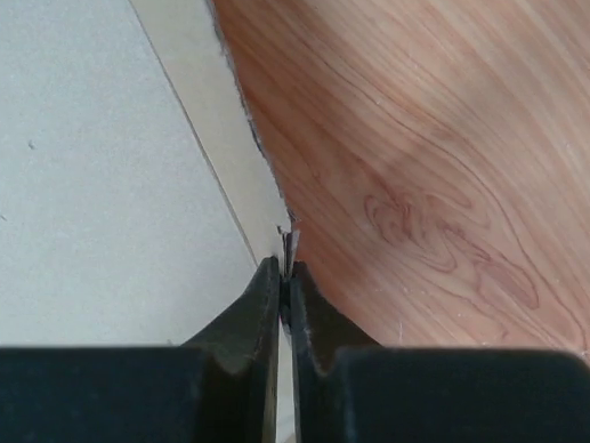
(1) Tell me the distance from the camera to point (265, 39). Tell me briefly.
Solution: It's 13.9 cm away.
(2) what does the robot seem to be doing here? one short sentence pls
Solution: The gripper seems to be grasping the edge of a pale, cardboard-like sheet or flap.
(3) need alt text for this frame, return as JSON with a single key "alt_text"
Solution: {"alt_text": "Dark gripper fingers closed on the rough edge of a pale grey cardboard-like piece above a reddish-brown wood-grain surface"}
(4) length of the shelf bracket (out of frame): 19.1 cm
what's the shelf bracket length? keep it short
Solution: 19.1 cm
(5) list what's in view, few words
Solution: dark gripper fingers, pale grey board-like piece, wood-grain surface
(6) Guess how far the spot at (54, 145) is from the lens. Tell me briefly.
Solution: It's 17.3 cm away.
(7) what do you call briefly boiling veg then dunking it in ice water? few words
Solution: blanching
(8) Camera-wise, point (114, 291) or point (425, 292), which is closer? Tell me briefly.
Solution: That would be point (425, 292).
